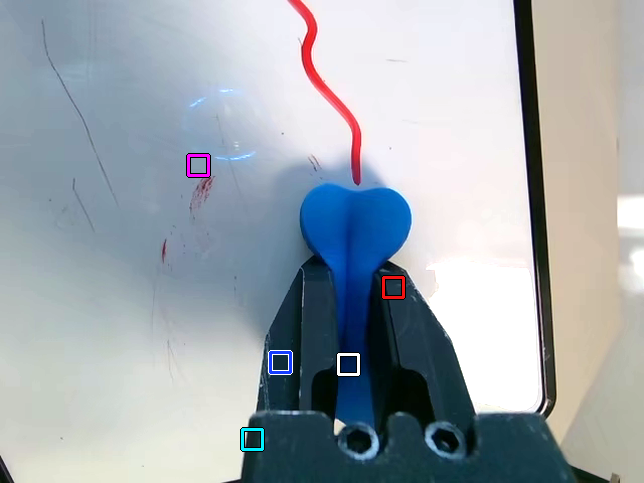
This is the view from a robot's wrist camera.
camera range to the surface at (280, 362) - 8 centimetres.
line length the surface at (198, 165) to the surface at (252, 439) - 10 centimetres.
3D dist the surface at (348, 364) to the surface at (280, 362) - 4 centimetres.
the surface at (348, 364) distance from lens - 11 centimetres.
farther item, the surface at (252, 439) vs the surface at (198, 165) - The surface at (198, 165).
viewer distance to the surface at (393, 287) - 10 centimetres.
